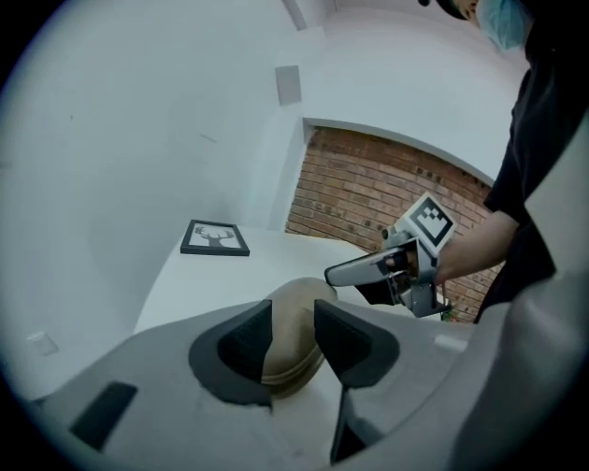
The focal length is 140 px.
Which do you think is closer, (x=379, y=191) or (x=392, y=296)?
(x=392, y=296)

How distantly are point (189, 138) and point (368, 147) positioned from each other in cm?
91.2

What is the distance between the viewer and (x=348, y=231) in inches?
32.72

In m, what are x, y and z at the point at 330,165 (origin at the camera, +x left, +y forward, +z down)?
(-0.226, 0.815, -0.436)

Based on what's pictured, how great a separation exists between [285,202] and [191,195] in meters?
0.556

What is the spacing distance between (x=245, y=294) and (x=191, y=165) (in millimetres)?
501

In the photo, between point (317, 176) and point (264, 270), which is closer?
point (264, 270)

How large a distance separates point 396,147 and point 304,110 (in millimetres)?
597

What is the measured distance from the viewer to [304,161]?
0.870 metres

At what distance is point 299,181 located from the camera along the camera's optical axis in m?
0.901

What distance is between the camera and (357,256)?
1.936ft

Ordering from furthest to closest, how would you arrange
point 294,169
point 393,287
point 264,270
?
point 294,169, point 264,270, point 393,287

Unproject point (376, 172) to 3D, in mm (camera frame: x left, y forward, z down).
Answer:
(-484, 725, -372)

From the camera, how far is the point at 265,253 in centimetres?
37.1

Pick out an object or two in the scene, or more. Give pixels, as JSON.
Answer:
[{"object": "case", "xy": [294, 351]}]

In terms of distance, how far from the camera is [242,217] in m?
0.783

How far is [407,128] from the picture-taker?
0.508 metres

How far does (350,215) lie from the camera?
2.674 feet
